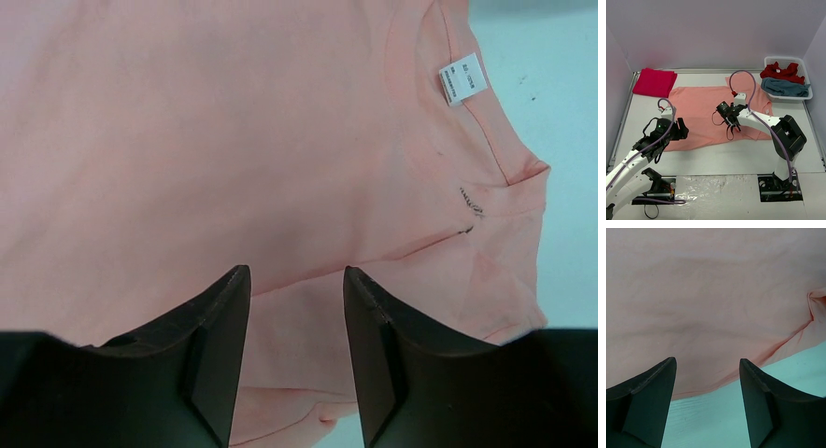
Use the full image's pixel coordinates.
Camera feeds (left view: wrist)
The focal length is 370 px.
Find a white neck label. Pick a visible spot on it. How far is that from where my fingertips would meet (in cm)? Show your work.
Where the fingertips would meet: at (295, 273), depth ≈ 14.9 cm
White neck label: at (463, 78), depth ≈ 23.9 cm
Ahead = object depth - fingertip depth = 23.9 - 14.9 = 9.0 cm
Right of the fingertips ≈ 10.9 cm
Down from the fingertips ≈ -11.5 cm
Total distance = √(ahead² + right² + down²) = √(9.0² + 10.9² + (-11.5)²) = 18.2 cm
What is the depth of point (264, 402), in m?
0.205
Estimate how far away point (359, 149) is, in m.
0.235
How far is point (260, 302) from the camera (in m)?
0.208
